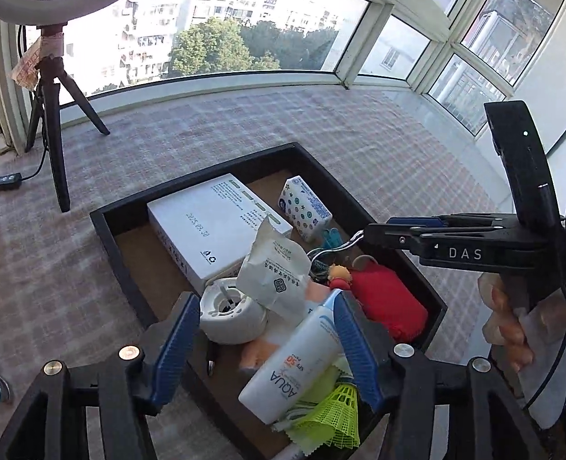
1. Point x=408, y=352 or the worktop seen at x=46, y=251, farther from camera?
The worktop seen at x=46, y=251.
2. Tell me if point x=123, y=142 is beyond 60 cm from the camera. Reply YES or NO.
NO
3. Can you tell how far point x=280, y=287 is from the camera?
Its depth is about 24.0 cm.
